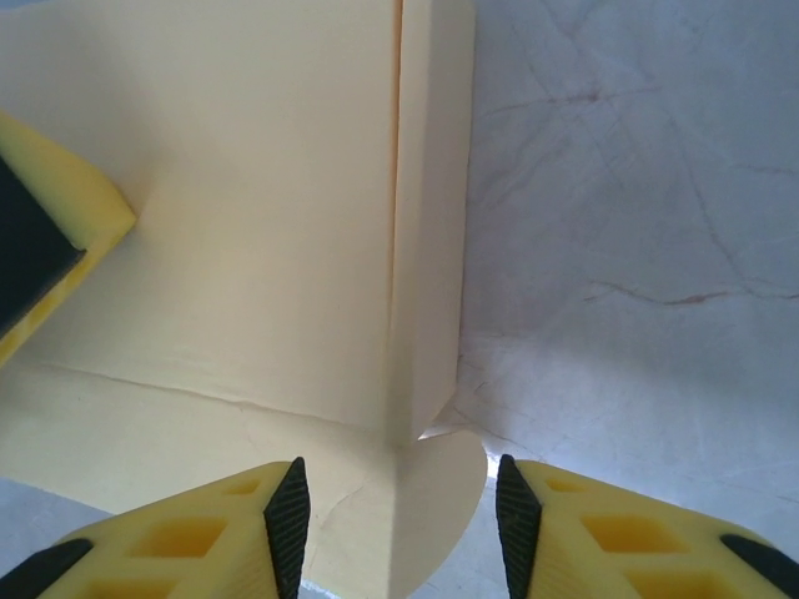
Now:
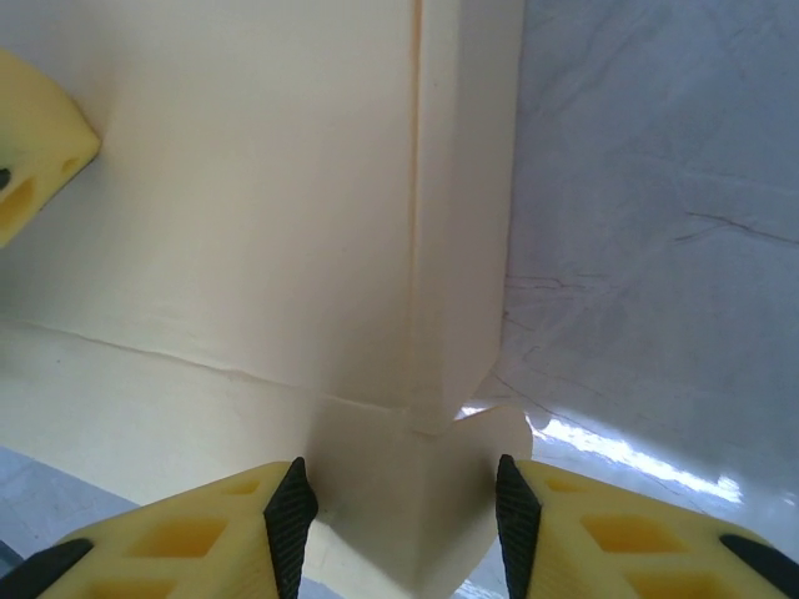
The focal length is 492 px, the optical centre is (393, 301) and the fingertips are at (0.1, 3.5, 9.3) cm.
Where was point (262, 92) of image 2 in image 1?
[273, 188]
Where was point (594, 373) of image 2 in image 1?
[529, 403]
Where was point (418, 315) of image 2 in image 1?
[392, 355]
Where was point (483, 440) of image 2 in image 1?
[448, 456]
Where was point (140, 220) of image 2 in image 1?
[163, 278]
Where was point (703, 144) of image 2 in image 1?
[598, 232]
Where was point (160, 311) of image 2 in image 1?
[181, 354]
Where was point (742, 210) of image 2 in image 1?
[627, 279]
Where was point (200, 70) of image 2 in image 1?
[223, 167]
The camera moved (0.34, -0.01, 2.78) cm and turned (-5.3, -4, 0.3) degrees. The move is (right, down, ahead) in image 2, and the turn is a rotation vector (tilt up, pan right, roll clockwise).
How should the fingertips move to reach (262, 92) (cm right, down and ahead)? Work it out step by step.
Match in image 1: (273, 188)
Lens distortion: small
Without the rotation = (273, 188) rotated by (5.3, 4, -0.3) degrees = (306, 142)
Parallax in y = 142 - 92 = 50 px
Pixels from centre = 142 - 301 = -159 px
Depth = (focal length * move down - pixels from centre * move ahead) / parallax = (492 * (-0.01) - (-159) * 2.78) / 50 = (-4.92 - (-442.02)) / 50 = 437.1 / 50 = 8.7 cm
Right of the camera = (x - centre x) * depth / focal length = (262 - 393) * 8.7 / 492 = -2.3 cm
Down from the camera = (y - centre y) * depth / focal length = (92 - 301) * 8.7 / 492 = -3.7 cm
Offset = (right, down, depth) - fingertips = (-2.3, -3.7, 8.7) - (0.1, 3.5, 9.3) = (-2.4, -7.2, -0.6) cm
Between the fingers? no
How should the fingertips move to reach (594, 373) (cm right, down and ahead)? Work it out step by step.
Match in image 1: (529, 403)
Lens distortion: small
Without the rotation = (529, 403) rotated by (5.3, 4, -0.3) degrees = (565, 357)
Parallax in x = 565 - 594 = -29 px
Pixels from centre = 565 - 393 = 172 px
Depth = (focal length * move right - pixels from centre * move ahead) / parallax = (492 * 0.34 - 172 * 2.78) / (-29) = (167.28 - 478.16) / (-29) = -310.88 / (-29) = 10.7 cm
Right of the camera = (x - centre x) * depth / focal length = (594 - 393) * 10.7 / 492 = 4.4 cm
Down from the camera = (y - centre y) * depth / focal length = (373 - 301) * 10.7 / 492 = 1.6 cm
Offset = (right, down, depth) - fingertips = (4.4, 1.6, 10.7) - (0.1, 3.5, 9.3) = (4.3, -1.9, 1.4) cm
Between the fingers? no
